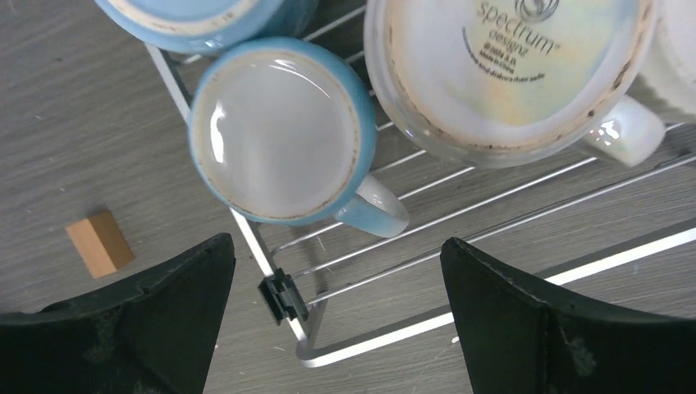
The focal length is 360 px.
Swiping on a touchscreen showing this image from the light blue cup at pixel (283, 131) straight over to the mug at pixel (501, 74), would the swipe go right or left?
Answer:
right
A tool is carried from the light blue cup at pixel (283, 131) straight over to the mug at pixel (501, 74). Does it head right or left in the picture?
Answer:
right
